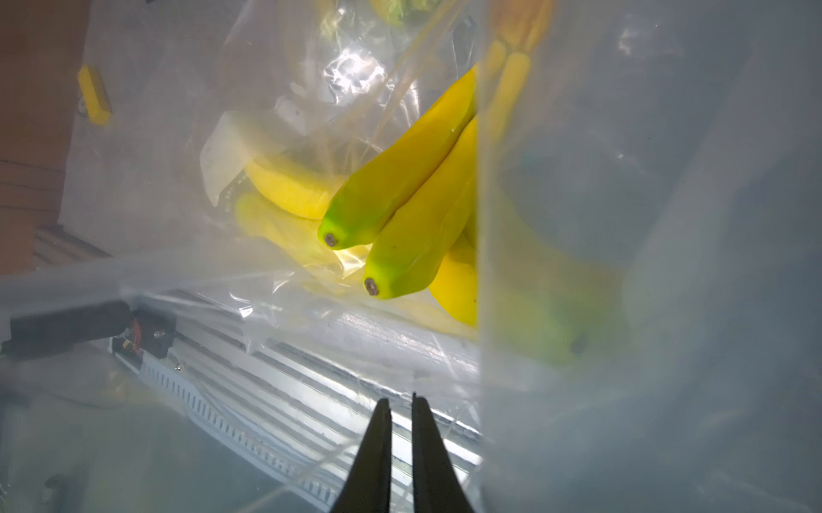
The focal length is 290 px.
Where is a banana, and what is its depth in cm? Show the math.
Pixel: (378, 189)
Edges: (389, 147), (425, 179)
Size in pixels = √((425 − 389)² + (179 − 147)²) = 48 px
Real size ≈ 2.4 cm
Distance from the camera = focal length × real size ÷ size in pixels = 290 × 2.4 ÷ 48 = 14.5 cm
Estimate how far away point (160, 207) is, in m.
0.41
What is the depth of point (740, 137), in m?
0.20
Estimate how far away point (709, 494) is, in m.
0.20
